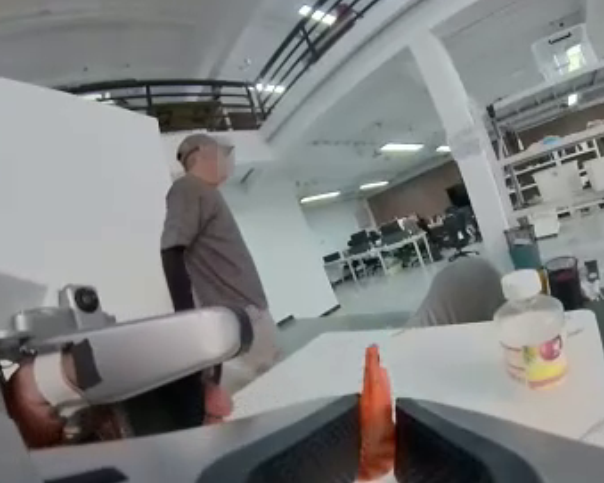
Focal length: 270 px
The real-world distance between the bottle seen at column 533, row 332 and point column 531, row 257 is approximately 5.7 feet.
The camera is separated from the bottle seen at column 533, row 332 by 0.6 feet.
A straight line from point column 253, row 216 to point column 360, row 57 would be 10.8 feet long.
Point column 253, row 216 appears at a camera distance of 16.4 feet.
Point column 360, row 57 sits 7.4 feet from the camera.
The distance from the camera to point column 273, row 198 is 17.2 feet.
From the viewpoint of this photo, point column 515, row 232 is 4.9 feet away.
